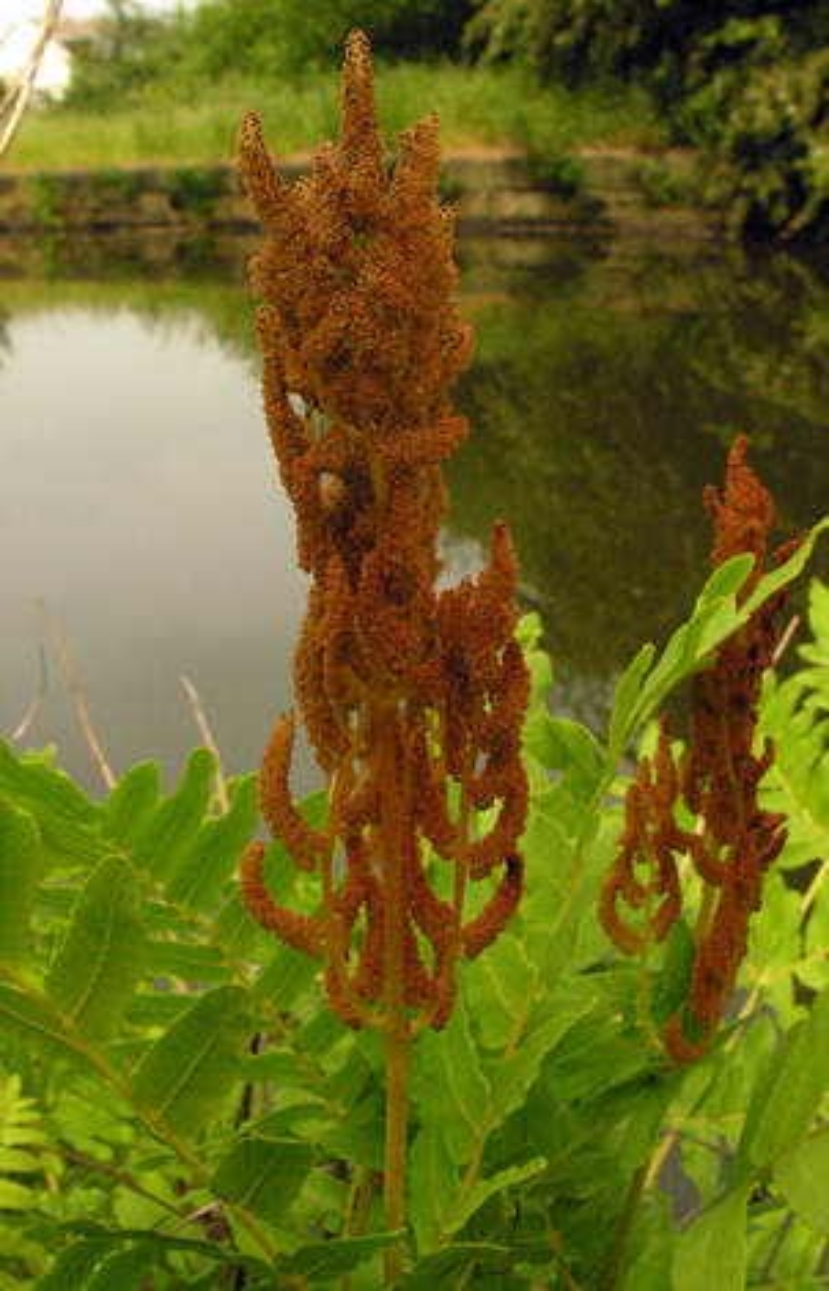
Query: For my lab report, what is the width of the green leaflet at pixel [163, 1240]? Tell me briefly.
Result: It measures about 1.8 centimetres.
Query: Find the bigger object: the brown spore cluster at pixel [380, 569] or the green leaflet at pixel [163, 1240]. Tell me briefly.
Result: Going with the brown spore cluster.
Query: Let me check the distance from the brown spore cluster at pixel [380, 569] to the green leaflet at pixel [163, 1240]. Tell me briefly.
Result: I get 16.8 centimetres.
